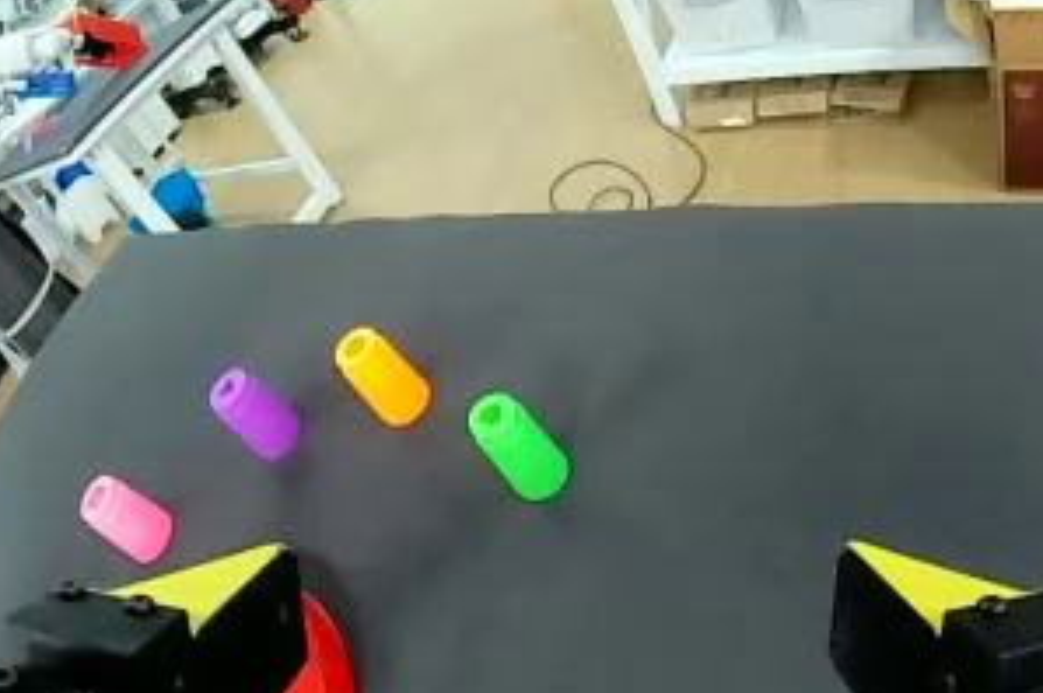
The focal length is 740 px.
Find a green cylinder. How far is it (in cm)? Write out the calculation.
Pixel: (505, 428)
Endpoints: (478, 400), (558, 493)
Size in the image = √((558 - 478)² + (493 - 400)²) = 123 px
Real size ≈ 5.8 cm
Depth = focal length × real size / size in the image = 740 × 5.8 / 123 = 34.9 cm
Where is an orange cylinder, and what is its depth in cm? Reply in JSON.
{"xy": [372, 365], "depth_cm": 39.2}
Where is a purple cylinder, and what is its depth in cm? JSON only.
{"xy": [250, 407], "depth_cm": 40.2}
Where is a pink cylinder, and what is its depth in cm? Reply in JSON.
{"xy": [124, 516], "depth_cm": 38.5}
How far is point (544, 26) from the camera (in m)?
2.61
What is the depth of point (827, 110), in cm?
170.0
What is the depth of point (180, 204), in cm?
236.0
